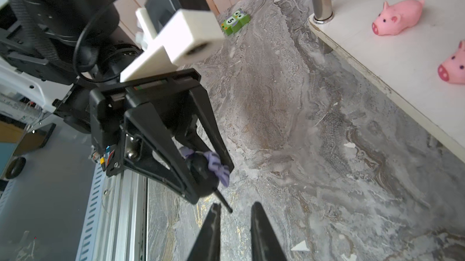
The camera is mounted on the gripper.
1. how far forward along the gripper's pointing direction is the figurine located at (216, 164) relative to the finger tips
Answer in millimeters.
55 millimeters
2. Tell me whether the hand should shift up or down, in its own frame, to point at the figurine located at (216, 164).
down
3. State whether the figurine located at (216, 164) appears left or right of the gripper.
left
